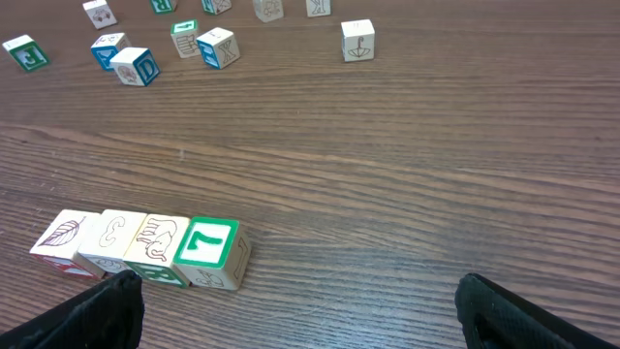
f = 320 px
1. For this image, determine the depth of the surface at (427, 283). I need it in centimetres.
17.3cm or so.
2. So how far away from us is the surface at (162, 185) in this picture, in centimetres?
Around 24.3cm.
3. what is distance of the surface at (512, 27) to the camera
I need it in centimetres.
Approximately 33.9cm.
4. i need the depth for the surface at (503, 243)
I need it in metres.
Close to 0.182m.
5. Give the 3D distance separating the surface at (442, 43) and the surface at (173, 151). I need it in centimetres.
Just about 29.3cm.
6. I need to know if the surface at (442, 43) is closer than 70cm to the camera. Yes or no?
yes
